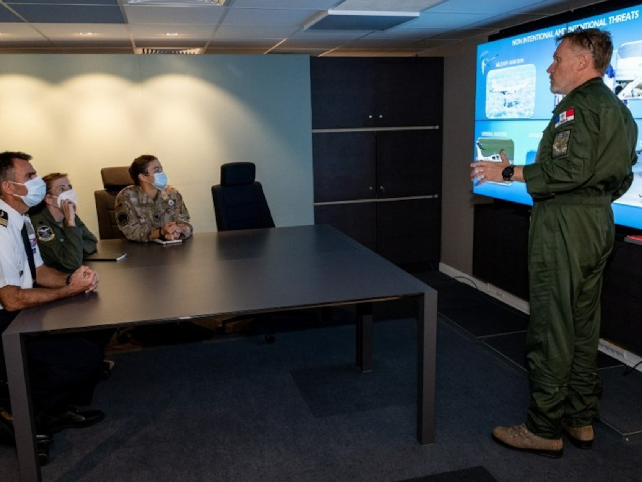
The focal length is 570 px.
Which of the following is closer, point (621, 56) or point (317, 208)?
point (621, 56)

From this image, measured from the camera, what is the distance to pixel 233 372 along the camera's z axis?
3746 mm

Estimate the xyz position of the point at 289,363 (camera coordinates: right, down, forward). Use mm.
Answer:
(-215, 829, 3866)

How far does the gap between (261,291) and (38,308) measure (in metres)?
0.98

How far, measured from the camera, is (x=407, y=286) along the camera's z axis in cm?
269

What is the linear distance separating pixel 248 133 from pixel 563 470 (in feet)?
13.1

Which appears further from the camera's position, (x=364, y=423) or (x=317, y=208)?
(x=317, y=208)

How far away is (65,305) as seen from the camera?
2524 mm

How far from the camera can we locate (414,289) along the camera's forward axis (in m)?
2.64

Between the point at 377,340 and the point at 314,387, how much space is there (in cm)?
88

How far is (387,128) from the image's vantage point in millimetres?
5973

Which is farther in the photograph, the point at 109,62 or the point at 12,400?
the point at 109,62

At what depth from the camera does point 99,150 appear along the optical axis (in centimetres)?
517

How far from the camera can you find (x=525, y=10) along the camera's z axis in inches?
166

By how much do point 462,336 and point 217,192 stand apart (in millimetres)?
2170

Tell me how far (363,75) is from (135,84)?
221 centimetres

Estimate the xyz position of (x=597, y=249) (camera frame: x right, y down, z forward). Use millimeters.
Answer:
(1229, 39, 2545)

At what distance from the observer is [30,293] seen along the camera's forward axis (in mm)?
2605

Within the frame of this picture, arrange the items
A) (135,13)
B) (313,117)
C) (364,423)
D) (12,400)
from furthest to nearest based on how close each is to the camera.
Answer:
(313,117) → (135,13) → (364,423) → (12,400)

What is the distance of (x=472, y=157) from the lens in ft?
18.4

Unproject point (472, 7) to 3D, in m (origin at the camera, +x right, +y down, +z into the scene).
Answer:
(1.06, -1.63, 3.99)

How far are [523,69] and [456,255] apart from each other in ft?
7.33

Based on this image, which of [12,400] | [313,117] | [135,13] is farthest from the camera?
[313,117]
